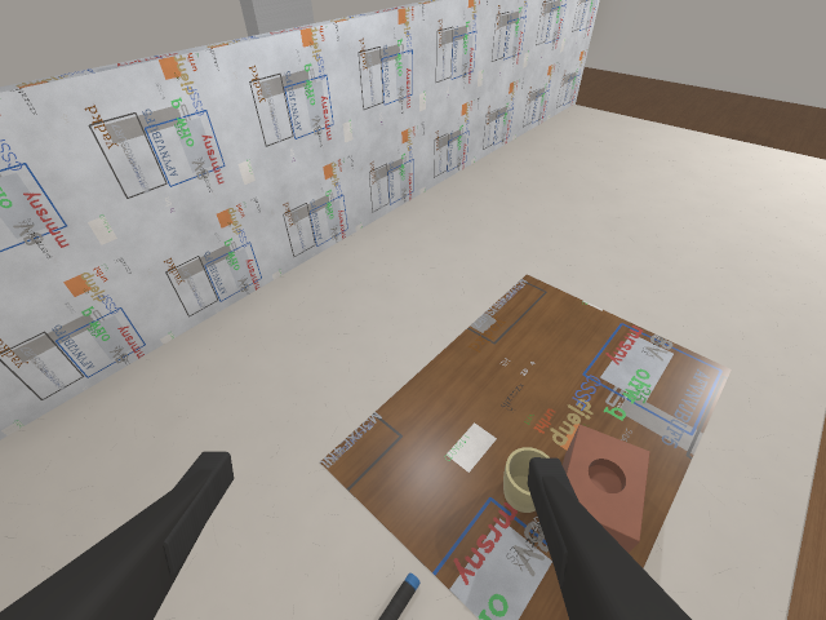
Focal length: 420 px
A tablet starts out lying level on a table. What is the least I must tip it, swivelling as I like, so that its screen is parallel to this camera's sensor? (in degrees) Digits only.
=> 47
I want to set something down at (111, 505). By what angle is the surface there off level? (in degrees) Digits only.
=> 0
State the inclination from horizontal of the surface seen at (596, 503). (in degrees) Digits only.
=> 0
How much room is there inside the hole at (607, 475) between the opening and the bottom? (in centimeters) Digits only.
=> 1.3
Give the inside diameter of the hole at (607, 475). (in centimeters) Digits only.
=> 3.3
